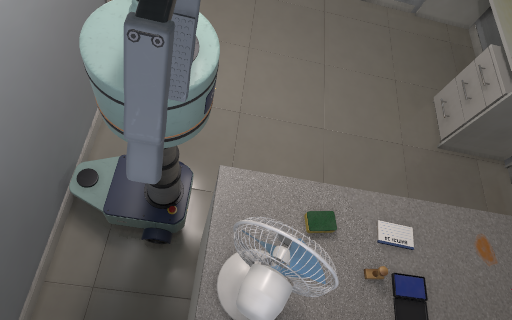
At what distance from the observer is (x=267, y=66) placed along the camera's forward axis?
2.618 m

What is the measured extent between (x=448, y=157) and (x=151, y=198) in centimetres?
212.4

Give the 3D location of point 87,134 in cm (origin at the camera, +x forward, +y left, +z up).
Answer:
(198.6, 95.4, 14.4)

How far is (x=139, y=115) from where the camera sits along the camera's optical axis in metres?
0.153

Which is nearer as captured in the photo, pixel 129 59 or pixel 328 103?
pixel 129 59

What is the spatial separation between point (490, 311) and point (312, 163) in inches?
52.45

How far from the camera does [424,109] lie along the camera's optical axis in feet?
9.022

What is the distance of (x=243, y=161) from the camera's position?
2.226 m

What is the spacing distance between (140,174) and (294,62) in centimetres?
265.1

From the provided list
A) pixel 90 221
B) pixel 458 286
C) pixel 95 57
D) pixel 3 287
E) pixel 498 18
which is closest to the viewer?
pixel 95 57

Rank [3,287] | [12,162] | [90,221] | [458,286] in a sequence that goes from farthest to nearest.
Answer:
1. [90,221]
2. [3,287]
3. [12,162]
4. [458,286]

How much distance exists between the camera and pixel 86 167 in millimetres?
1764

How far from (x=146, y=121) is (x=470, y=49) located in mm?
3784

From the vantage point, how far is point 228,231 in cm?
107.9

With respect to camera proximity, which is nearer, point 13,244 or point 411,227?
point 411,227

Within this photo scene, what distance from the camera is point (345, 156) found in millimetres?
2401

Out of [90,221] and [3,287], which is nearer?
[3,287]

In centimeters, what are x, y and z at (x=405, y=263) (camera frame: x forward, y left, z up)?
(115.1, -49.1, -34.0)

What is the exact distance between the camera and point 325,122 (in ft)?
8.189

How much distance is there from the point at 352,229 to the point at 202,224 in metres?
1.046

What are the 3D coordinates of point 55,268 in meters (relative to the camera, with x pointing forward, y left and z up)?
(1.748, 1.000, -0.541)

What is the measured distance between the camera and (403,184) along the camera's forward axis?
2395mm

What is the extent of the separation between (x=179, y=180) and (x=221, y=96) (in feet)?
3.169
